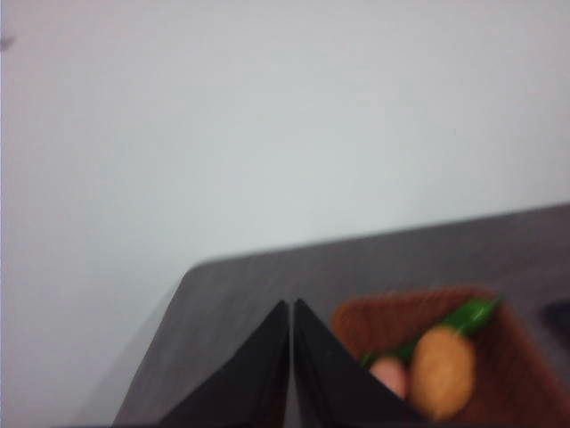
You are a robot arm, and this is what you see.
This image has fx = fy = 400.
Input: Estimate depth: the point at (354, 400).
A) 3.8 cm
B) 2.0 cm
C) 14.0 cm
D) 7.3 cm
Output: D) 7.3 cm
Input: What's the distance from my viewpoint to the basket @ (508, 375)?
A) 10.6 cm
B) 78.4 cm
C) 40.2 cm
D) 20.6 cm
Output: C) 40.2 cm
Input: How far is the point at (285, 314) from me, looking through this camera?
A) 20.4 cm
B) 11.3 cm
Output: B) 11.3 cm
Input: The point at (180, 109) to the basket @ (508, 375), how far?
A) 96.3 cm
B) 59.6 cm
C) 251.6 cm
D) 155.7 cm
Output: B) 59.6 cm
Input: What's the distance from my viewpoint to the point at (134, 239)?
A) 45.4 cm
B) 26.7 cm
C) 15.7 cm
D) 77.1 cm
Output: D) 77.1 cm
